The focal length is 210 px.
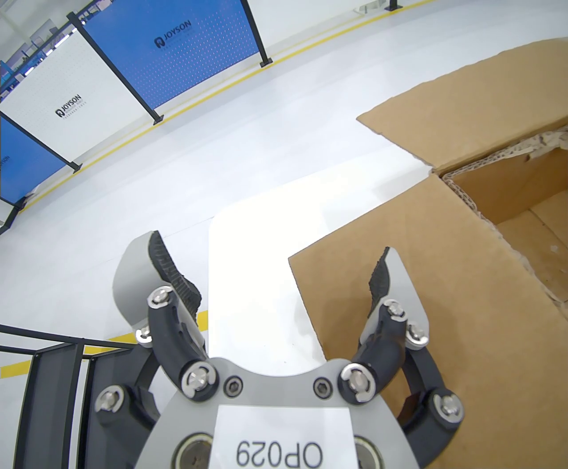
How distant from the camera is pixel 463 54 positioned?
53.76 inches

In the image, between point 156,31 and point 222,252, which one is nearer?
point 222,252

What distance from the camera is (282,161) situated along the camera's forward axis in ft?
4.69

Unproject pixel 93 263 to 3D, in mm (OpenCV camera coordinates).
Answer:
(-1438, 187, 1620)

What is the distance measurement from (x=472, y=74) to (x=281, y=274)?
0.31m

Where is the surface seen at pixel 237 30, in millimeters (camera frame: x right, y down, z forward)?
(-381, -2101, 2016)

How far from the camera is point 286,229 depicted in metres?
0.35

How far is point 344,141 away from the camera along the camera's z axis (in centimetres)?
133.4

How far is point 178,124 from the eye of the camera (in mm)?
2262

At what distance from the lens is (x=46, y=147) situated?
2.49 metres

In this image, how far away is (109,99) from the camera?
2269 millimetres

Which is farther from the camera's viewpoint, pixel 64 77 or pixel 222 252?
pixel 64 77

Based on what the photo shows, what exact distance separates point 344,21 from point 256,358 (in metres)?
3.15

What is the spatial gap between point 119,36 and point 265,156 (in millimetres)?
2017

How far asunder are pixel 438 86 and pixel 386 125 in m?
0.07

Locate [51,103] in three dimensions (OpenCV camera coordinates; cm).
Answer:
(-253.3, -153.6, 214.9)

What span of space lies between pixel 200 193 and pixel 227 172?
248 mm

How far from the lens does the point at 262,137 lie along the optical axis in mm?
1625

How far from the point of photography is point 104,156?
8.467ft

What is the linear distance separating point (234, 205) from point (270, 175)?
1049mm

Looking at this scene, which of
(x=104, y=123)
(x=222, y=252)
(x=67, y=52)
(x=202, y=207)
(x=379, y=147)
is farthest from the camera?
(x=104, y=123)

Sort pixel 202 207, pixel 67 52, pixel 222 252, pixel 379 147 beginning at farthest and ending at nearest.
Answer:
pixel 67 52 > pixel 202 207 > pixel 379 147 > pixel 222 252

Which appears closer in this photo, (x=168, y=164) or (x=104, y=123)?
(x=168, y=164)
